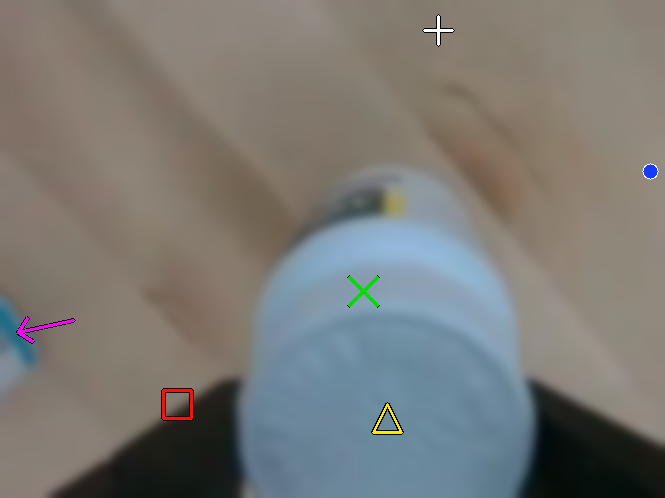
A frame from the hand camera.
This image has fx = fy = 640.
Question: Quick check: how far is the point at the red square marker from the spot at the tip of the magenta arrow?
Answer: 53 millimeters

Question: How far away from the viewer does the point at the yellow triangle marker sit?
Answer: 85 millimeters

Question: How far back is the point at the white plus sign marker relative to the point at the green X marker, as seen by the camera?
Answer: 73 millimeters

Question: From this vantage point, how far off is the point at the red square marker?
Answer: 195 millimeters

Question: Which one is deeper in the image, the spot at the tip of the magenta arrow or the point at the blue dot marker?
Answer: the spot at the tip of the magenta arrow

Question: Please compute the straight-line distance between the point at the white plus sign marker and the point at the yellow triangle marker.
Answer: 109 millimeters

